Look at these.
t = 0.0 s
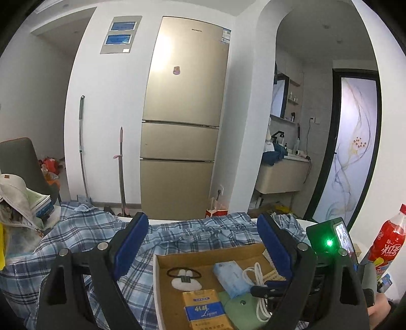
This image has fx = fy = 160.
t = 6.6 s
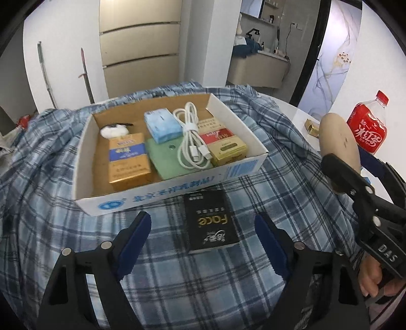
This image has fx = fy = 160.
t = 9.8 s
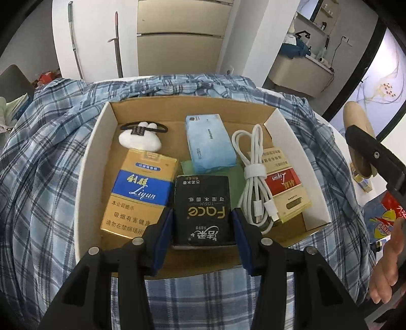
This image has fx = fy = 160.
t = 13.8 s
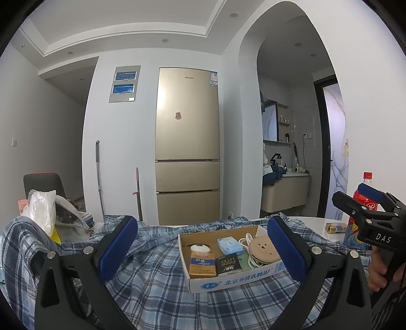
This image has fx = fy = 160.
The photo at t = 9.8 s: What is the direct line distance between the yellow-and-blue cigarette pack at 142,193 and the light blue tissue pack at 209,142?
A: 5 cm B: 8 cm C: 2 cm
B
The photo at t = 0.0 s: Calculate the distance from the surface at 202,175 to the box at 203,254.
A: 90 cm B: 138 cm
A
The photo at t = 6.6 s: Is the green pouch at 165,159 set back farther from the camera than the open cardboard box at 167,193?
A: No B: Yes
B
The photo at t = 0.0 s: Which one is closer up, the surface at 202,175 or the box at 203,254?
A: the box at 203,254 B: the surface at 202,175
A
